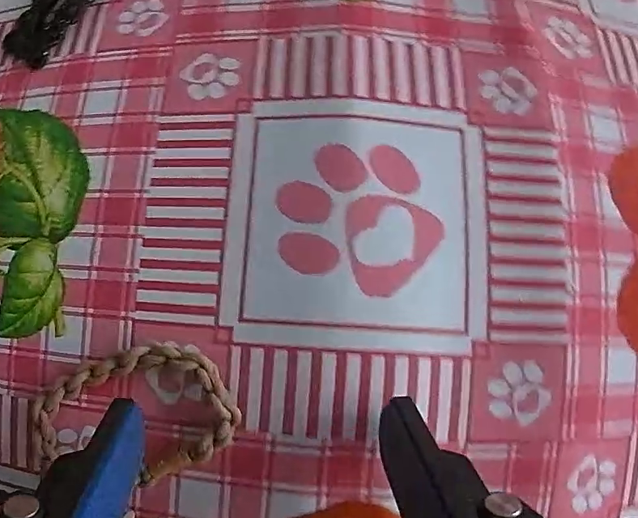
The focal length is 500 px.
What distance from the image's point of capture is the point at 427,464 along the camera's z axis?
0.09 metres

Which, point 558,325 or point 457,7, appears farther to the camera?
point 457,7

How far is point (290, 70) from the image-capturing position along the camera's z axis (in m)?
0.15

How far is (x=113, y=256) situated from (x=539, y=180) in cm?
13.1

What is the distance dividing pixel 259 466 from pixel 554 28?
177mm

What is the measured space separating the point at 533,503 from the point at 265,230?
113 millimetres

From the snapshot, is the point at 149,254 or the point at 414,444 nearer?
the point at 414,444

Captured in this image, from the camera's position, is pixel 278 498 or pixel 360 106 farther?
pixel 360 106

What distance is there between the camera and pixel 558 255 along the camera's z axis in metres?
0.14

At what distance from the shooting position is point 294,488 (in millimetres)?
126

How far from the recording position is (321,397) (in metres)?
0.13

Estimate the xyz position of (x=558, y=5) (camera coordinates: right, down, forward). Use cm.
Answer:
(9.4, -9.7, 15.7)

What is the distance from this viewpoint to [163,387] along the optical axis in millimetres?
132

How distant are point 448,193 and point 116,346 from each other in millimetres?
106

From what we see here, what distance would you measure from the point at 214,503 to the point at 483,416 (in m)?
0.08

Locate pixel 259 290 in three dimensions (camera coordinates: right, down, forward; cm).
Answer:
(-1.6, 0.9, 13.7)

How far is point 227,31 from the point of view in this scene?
0.506ft

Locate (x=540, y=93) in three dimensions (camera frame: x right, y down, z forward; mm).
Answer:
(75, -55, 148)

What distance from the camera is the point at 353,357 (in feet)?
0.43

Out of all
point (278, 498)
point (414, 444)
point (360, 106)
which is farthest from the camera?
point (360, 106)

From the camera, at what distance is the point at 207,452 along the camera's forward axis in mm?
123

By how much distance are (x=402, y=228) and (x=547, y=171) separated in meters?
0.05

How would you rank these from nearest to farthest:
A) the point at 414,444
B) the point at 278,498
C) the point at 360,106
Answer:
1. the point at 414,444
2. the point at 278,498
3. the point at 360,106
